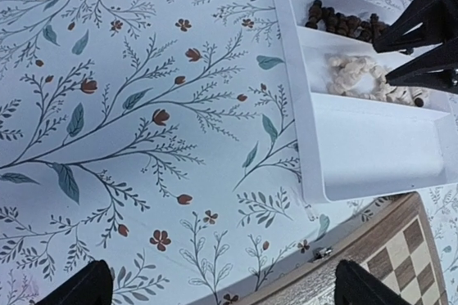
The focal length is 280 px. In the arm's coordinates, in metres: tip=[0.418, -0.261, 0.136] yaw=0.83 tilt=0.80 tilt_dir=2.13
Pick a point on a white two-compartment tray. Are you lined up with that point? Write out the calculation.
White two-compartment tray: pixel (365, 148)
Spot straight below the gripper: (181, 251)
Offset right in the image: about 0.201 m
Offset up in the image: about 0.099 m
Image right, in the arm's axes = (cos(yaw), sin(yaw)) = (cos(0.83), sin(0.83)) = (0.675, 0.738)
Image up, in the arm's axes = (-sin(yaw), cos(yaw)) = (-0.738, 0.675)
Move = offset right * image right + offset up * image up = 0.201 * (0.675, 0.738) + 0.099 * (-0.738, 0.675) = (0.063, 0.215) m
Target = tip + move = (0.418, -0.261) + (0.063, 0.215) = (0.481, -0.046) m
Distance to move = sqrt(0.063^2 + 0.215^2) = 0.224 m
Lined up (within 0.02 m)? 0.224 >= 0.02, so no
